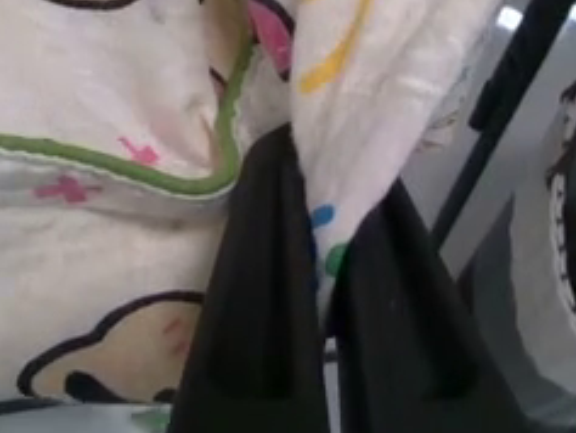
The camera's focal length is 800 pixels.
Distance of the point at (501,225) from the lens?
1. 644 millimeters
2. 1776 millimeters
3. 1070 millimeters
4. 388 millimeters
3
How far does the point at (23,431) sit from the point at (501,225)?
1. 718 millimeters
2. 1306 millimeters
1
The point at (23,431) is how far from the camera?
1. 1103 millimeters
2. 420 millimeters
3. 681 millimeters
1
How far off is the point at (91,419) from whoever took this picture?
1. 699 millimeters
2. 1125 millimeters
2
